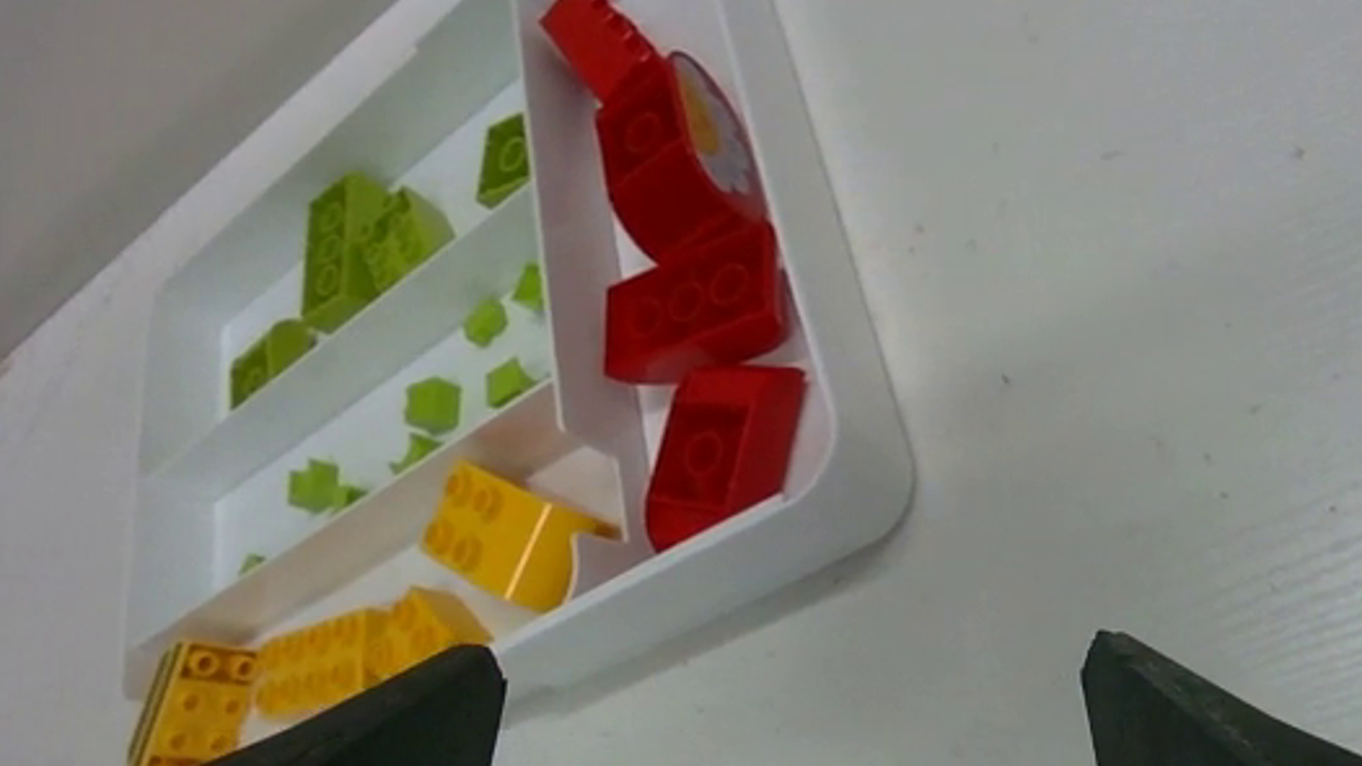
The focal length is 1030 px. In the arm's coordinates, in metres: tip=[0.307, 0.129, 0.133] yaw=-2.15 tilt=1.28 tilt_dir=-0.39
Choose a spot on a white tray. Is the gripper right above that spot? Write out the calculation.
White tray: at (179, 580)
Where the gripper would land: (1073, 750)
Gap right in the image: about -0.393 m
Gap up in the image: about 0.105 m
Image right, in the arm's axes = (cos(yaw), sin(yaw)) = (cos(-2.15), sin(-2.15)) = (-0.547, -0.837)
Image up, in the arm's axes = (-sin(yaw), cos(yaw)) = (0.837, -0.547)
Move = gap right * image right + gap up * image up = -0.393 * (-0.547, -0.837) + 0.105 * (0.837, -0.547) = (0.303, 0.272) m
Goal = tip + move = (0.307, 0.129) + (0.303, 0.272) = (0.610, 0.401) m
Length of the move = sqrt(0.303^2 + 0.272^2) = 0.407 m
Lined up (within 0.02 m)? 0.407 >= 0.02, so no
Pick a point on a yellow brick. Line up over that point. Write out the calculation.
Yellow brick: at (495, 534)
Where the gripper would land: (1073, 750)
Gap right in the image: about -0.151 m
Gap up in the image: about 0.071 m
Image right, in the arm's axes = (cos(yaw), sin(yaw)) = (cos(-2.15), sin(-2.15)) = (-0.547, -0.837)
Image up, in the arm's axes = (-sin(yaw), cos(yaw)) = (0.837, -0.547)
Move = gap right * image right + gap up * image up = -0.151 * (-0.547, -0.837) + 0.071 * (0.837, -0.547) = (0.142, 0.088) m
Goal = tip + move = (0.307, 0.129) + (0.142, 0.088) = (0.449, 0.217) m
Length of the move = sqrt(0.142^2 + 0.088^2) = 0.167 m
Lined up before moving (within 0.02 m)? 0.167 >= 0.02, so no
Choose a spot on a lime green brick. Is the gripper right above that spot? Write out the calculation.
Lime green brick: at (506, 381)
Where the gripper would land: (1073, 750)
Gap right in the image: about -0.179 m
Gap up in the image: about 0.139 m
Image right, in the arm's axes = (cos(yaw), sin(yaw)) = (cos(-2.15), sin(-2.15)) = (-0.547, -0.837)
Image up, in the arm's axes = (-sin(yaw), cos(yaw)) = (0.837, -0.547)
Move = gap right * image right + gap up * image up = -0.179 * (-0.547, -0.837) + 0.139 * (0.837, -0.547) = (0.214, 0.074) m
Goal = tip + move = (0.307, 0.129) + (0.214, 0.074) = (0.521, 0.203) m
Length of the move = sqrt(0.214^2 + 0.074^2) = 0.226 m
Lined up (within 0.02 m)? 0.226 >= 0.02, so no
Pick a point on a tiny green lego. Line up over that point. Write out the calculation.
Tiny green lego: at (506, 135)
Where the gripper would land: (1073, 750)
Gap right in the image: about -0.181 m
Gap up in the image: about 0.238 m
Image right, in the arm's axes = (cos(yaw), sin(yaw)) = (cos(-2.15), sin(-2.15)) = (-0.547, -0.837)
Image up, in the arm's axes = (-sin(yaw), cos(yaw)) = (0.837, -0.547)
Move = gap right * image right + gap up * image up = -0.181 * (-0.547, -0.837) + 0.238 * (0.837, -0.547) = (0.298, 0.021) m
Goal = tip + move = (0.307, 0.129) + (0.298, 0.021) = (0.605, 0.150) m
Length of the move = sqrt(0.298^2 + 0.021^2) = 0.299 m
Lined up before moving (within 0.02 m)? 0.299 >= 0.02, so no
